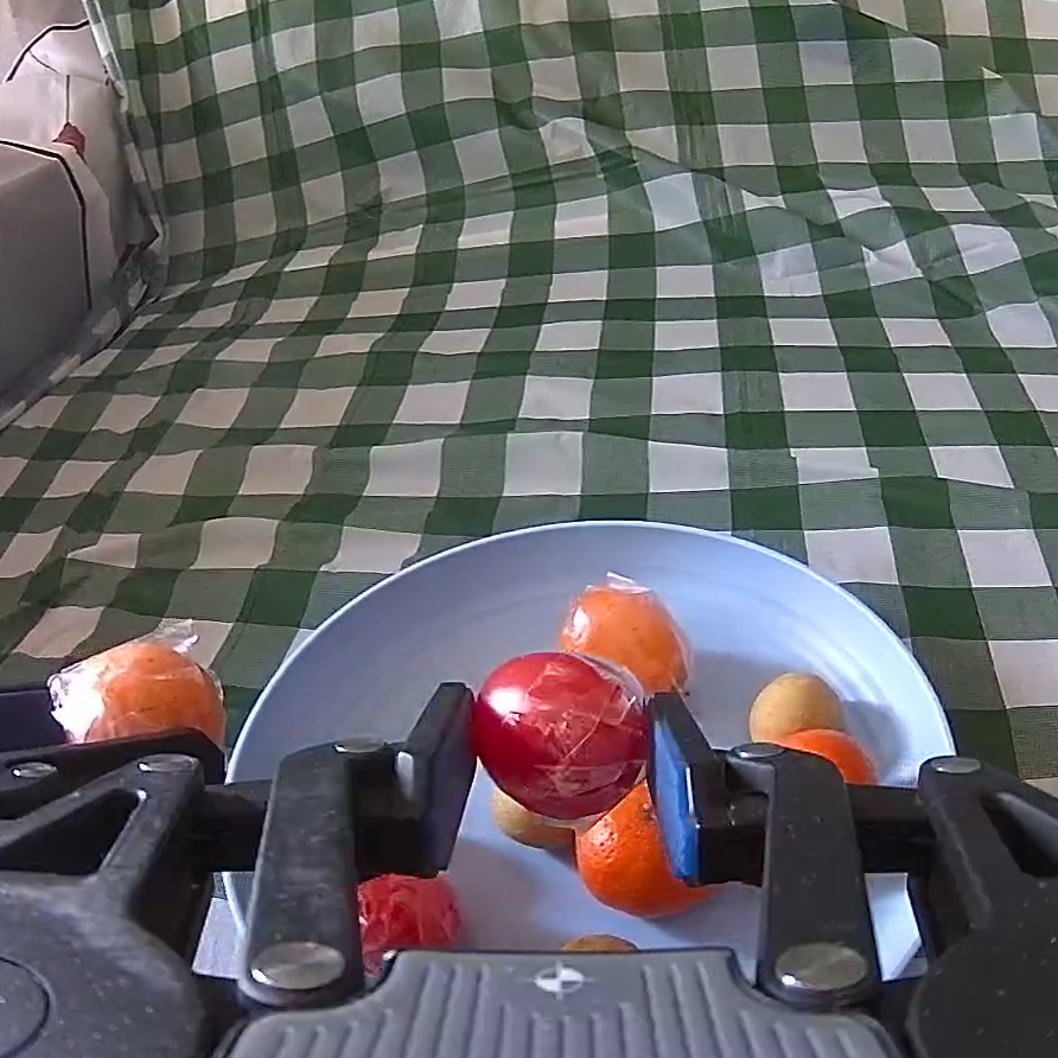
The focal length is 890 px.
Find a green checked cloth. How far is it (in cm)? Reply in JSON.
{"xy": [957, 158], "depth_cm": 50.9}
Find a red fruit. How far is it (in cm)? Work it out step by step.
Location: (561, 731)
Edges: (537, 814), (581, 658)
Size in the image = sqrt((581 - 537)^2 + (814 - 658)^2) = 162 px
True size ≈ 2.6 cm
Depth = focal length * true size / size in the image = 890 * 2.6 / 162 = 14.3 cm
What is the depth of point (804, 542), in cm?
32.8
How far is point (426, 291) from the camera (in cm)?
53.1
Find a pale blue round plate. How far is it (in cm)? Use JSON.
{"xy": [752, 613], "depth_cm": 28.2}
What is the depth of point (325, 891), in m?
0.068
